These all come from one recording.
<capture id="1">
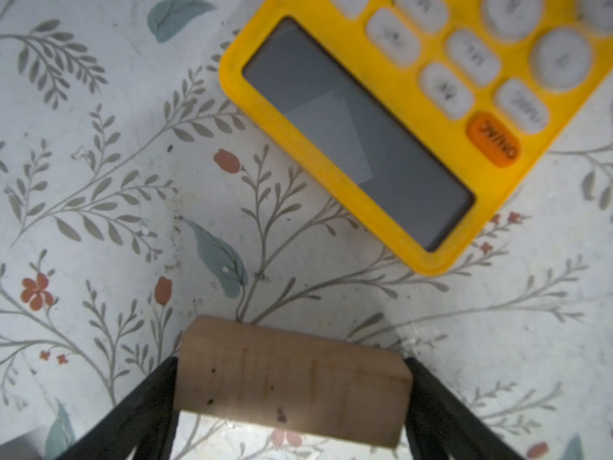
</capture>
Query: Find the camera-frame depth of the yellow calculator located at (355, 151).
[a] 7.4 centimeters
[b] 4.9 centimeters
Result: [a] 7.4 centimeters
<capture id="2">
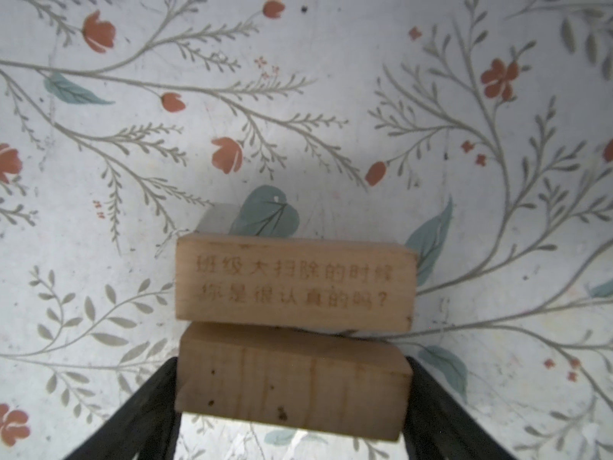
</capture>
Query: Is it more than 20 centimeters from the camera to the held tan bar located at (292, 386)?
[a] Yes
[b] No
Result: [b] No
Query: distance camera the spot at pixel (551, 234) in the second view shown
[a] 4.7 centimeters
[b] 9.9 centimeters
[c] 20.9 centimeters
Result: [b] 9.9 centimeters
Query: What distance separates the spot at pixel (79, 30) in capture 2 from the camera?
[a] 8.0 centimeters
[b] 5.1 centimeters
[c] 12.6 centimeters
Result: [a] 8.0 centimeters
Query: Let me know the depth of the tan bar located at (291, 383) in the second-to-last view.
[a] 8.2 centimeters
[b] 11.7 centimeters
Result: [a] 8.2 centimeters
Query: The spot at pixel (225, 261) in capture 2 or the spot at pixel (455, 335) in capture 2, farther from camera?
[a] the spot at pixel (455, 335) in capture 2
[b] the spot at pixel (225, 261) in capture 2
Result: [a] the spot at pixel (455, 335) in capture 2
